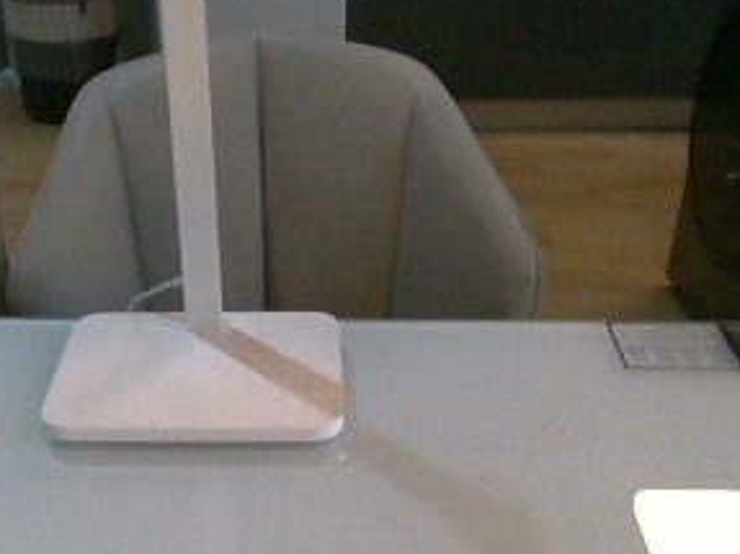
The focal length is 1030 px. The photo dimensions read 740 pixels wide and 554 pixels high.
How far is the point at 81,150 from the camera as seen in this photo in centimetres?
99.9

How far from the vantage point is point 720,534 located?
2.191 feet

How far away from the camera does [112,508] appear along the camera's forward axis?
2.165 feet

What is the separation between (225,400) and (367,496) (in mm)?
133

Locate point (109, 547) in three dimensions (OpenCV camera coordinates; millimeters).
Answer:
(-164, 171, 624)

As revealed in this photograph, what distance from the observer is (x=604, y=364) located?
852mm

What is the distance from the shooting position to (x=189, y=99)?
0.710m

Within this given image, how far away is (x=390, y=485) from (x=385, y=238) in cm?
39.4

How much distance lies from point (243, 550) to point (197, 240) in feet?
0.799

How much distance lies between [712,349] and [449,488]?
0.987 ft

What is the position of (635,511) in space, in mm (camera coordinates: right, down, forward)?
(174, 155, 685)

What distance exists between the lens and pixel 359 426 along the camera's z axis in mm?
761

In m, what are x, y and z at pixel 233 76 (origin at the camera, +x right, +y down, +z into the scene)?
(-0.136, -0.197, 1.031)

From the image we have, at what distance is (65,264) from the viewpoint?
0.961 m

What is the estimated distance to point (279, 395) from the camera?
2.472 feet

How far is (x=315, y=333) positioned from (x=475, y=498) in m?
0.210

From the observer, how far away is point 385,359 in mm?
843
